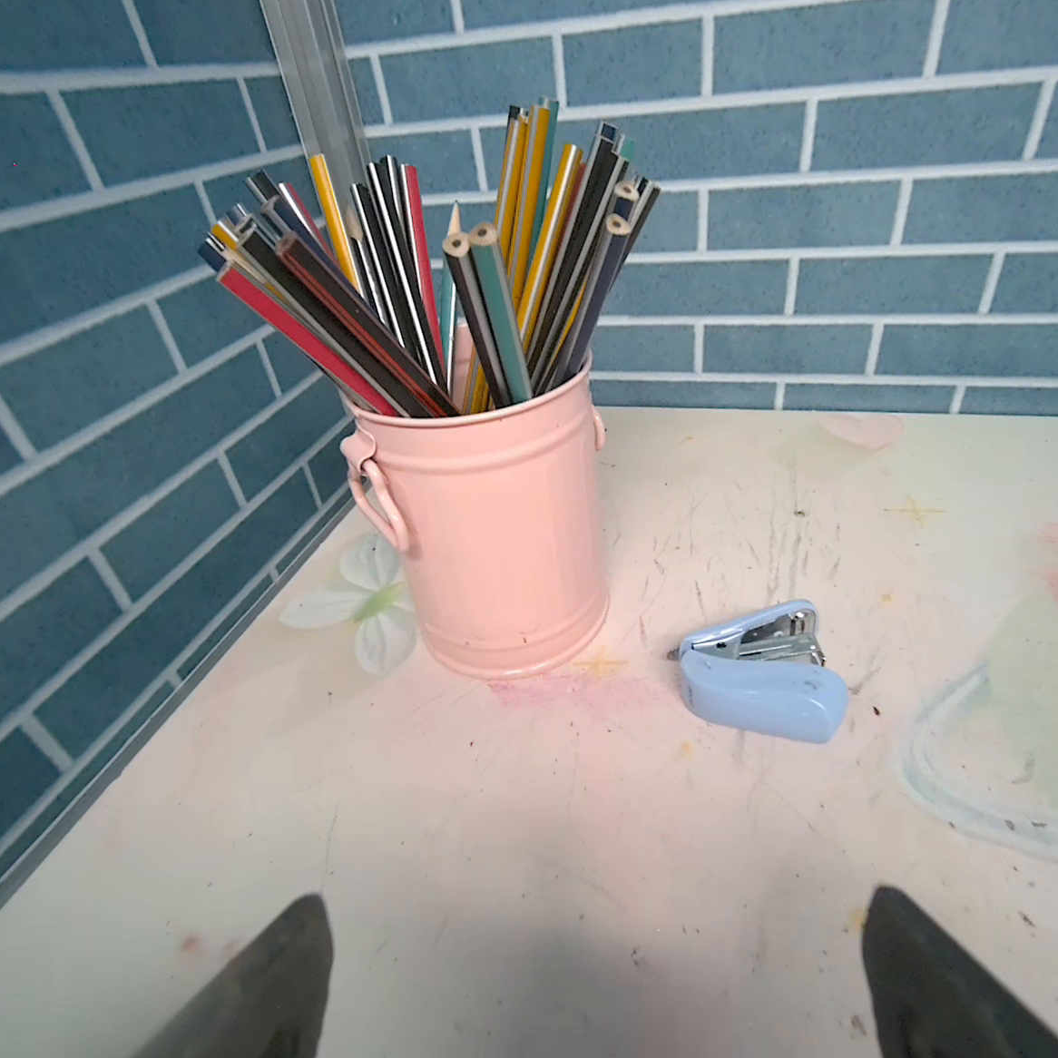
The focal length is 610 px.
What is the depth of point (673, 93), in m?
0.384
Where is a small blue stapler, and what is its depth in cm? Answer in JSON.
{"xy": [769, 671], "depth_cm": 22.9}
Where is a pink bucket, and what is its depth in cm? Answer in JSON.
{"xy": [500, 536], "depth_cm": 23.0}
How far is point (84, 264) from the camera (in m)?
0.286
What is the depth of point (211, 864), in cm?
21.8
